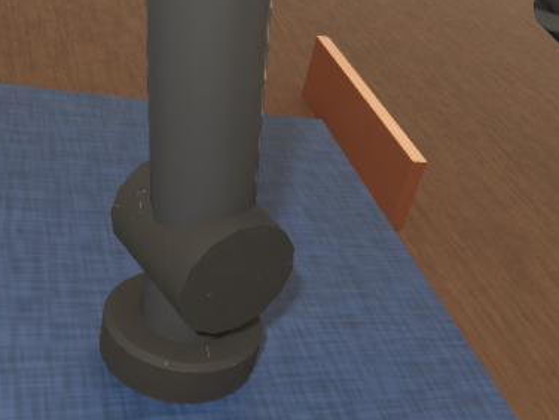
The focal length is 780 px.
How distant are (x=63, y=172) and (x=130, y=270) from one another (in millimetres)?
143

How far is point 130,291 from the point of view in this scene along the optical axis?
531mm

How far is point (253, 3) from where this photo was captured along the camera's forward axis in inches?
15.02

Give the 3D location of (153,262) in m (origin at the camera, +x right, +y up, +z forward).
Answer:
(-0.073, -0.031, 0.464)

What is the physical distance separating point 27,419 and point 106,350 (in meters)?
0.064

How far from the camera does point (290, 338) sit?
0.581 metres

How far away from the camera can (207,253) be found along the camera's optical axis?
439mm

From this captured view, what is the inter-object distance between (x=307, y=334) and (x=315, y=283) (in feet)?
0.224

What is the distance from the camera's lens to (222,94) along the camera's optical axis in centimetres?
40.2

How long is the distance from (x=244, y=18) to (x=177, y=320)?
19.8 cm

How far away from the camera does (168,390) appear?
0.491m

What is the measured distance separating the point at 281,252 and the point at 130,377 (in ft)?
0.410

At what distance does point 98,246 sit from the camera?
62.4cm

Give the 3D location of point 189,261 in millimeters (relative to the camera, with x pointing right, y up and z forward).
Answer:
(-50, -29, 441)

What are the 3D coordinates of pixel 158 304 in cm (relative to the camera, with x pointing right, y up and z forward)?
(-7.5, -5.9, 49.2)

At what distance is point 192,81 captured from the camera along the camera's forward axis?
396 mm

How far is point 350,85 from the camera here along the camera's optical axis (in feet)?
7.862
